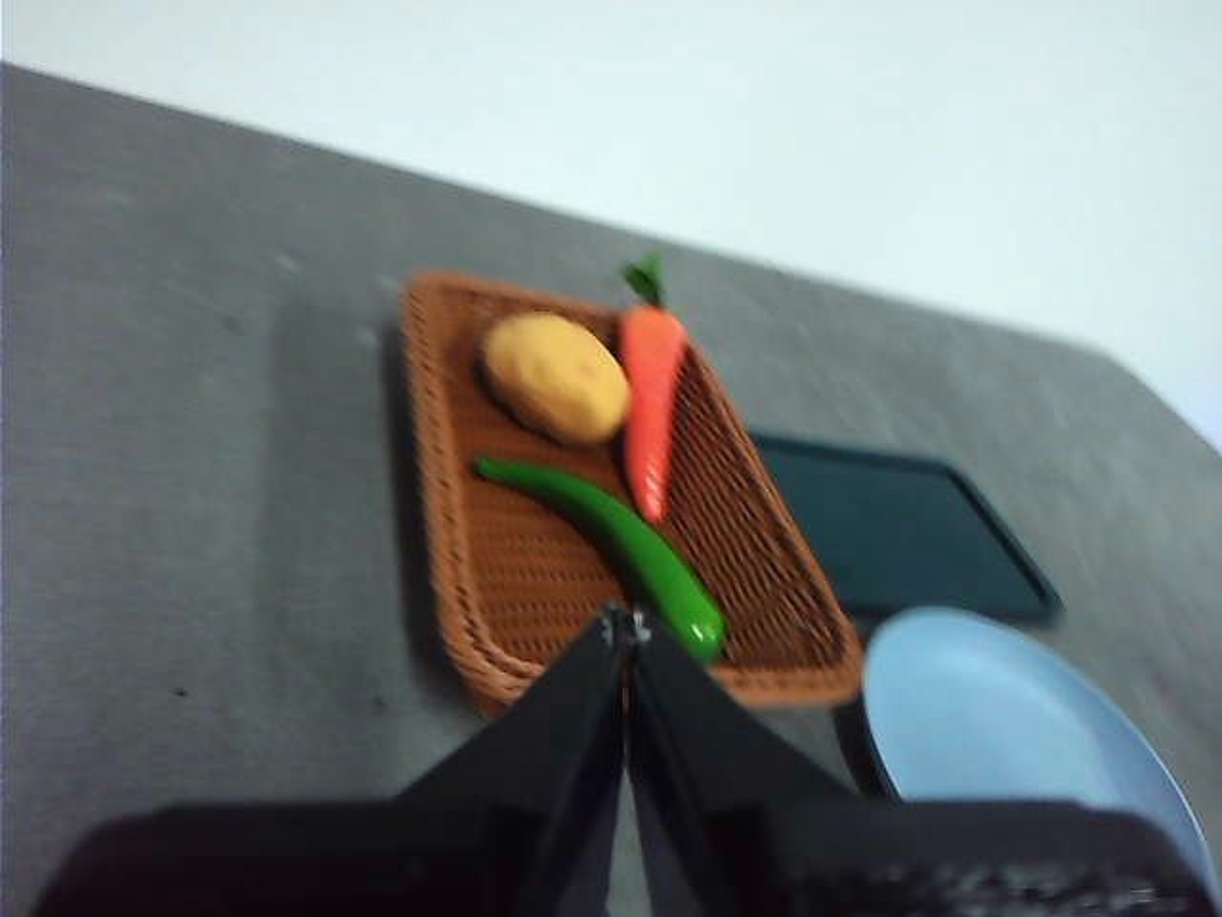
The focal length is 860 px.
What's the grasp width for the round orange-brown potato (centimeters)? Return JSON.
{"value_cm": 6.2}

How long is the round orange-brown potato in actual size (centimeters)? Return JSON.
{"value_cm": 9.3}

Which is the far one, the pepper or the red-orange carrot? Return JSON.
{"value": "red-orange carrot"}

